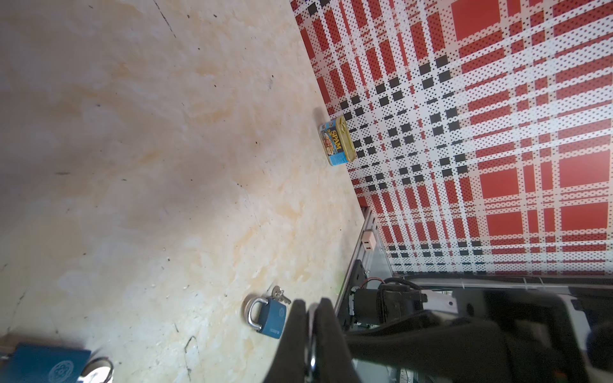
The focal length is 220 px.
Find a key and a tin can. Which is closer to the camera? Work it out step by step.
Key: pixel (277, 293), depth ~ 30.0 cm
Tin can: pixel (337, 142), depth ~ 48.2 cm
Depths: 30.0 < 48.2
Closer to the camera: key
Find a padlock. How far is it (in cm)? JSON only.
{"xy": [269, 325], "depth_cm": 26.4}
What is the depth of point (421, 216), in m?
0.65
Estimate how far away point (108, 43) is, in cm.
18.7
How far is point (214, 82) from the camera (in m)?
0.27
